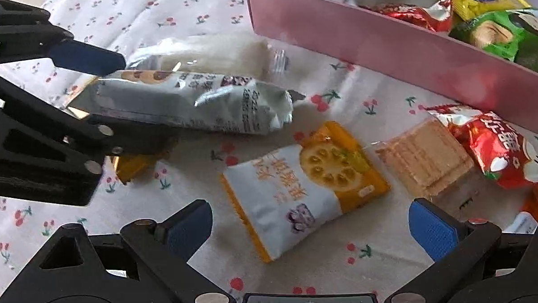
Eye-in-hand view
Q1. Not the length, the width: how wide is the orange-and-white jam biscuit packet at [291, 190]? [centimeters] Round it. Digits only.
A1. 4

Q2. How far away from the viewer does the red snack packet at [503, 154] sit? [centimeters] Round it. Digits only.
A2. 15

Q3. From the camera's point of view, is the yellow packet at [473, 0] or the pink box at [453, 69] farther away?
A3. yellow packet

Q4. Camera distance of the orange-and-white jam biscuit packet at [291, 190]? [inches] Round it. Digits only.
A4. 6

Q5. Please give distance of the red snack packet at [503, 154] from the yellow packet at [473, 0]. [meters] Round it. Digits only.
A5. 0.15

